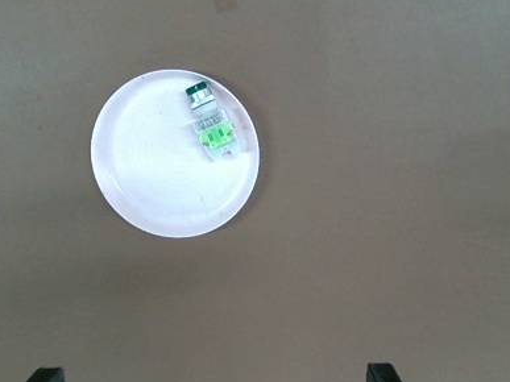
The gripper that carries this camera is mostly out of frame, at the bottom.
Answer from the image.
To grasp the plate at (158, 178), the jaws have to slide left.
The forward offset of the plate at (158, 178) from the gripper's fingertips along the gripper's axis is 41.7 cm.
